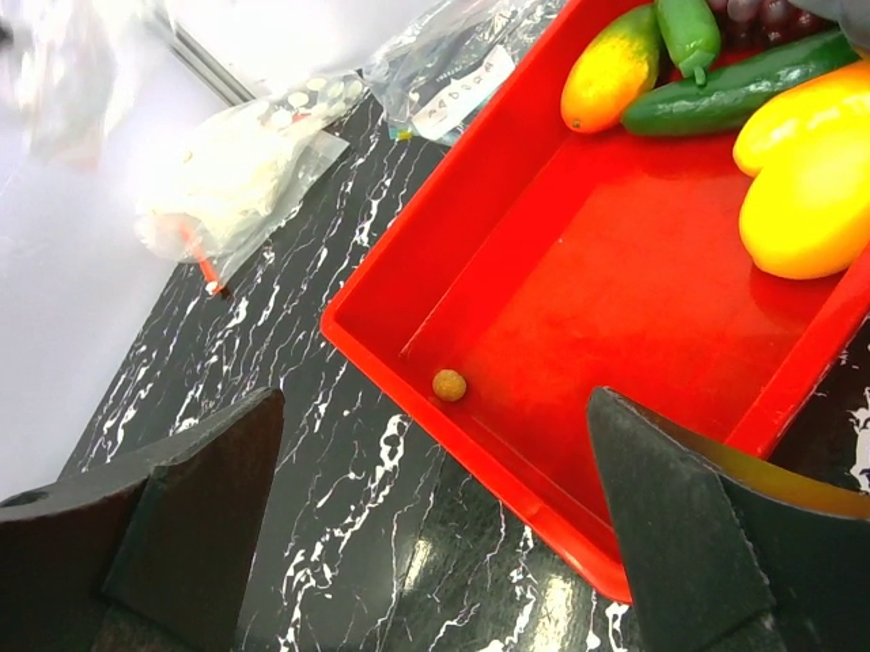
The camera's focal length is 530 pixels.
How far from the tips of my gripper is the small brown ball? About 226 mm.
